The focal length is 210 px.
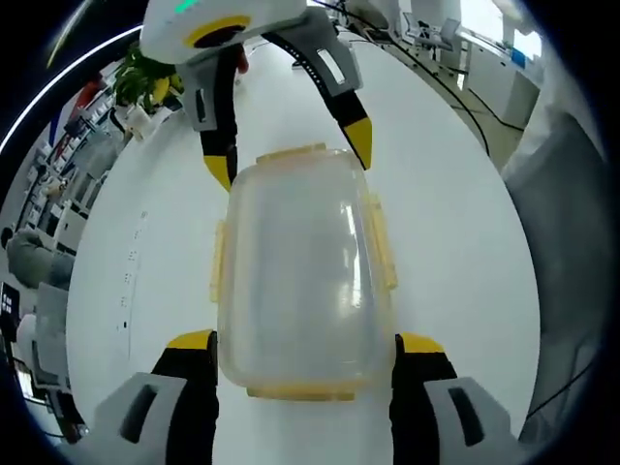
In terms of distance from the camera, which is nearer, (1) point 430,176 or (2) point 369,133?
(2) point 369,133

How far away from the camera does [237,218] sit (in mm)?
134

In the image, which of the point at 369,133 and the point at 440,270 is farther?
the point at 440,270

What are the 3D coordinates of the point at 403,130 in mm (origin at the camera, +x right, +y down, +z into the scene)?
(147, -166, 256)

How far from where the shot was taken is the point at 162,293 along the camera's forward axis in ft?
0.754

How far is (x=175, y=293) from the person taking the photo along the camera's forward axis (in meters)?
0.224

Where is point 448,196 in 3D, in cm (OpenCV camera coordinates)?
(16.8, -5.2, 19.8)

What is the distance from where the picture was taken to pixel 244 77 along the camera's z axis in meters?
0.526

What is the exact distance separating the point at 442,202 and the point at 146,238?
1.485 ft

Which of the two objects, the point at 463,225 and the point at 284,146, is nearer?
the point at 463,225

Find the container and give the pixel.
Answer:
(300,271)

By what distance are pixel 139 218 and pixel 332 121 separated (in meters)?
0.420

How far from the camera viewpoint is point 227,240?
0.132 m

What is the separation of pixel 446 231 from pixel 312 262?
163 mm

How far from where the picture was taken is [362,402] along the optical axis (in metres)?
0.136

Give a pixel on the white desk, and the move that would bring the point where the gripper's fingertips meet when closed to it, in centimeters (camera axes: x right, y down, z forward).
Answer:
(456, 243), offset (16.1, -4.6, 5.1)

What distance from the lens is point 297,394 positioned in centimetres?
9.1

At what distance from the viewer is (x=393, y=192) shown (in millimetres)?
216

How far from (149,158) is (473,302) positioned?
0.754m
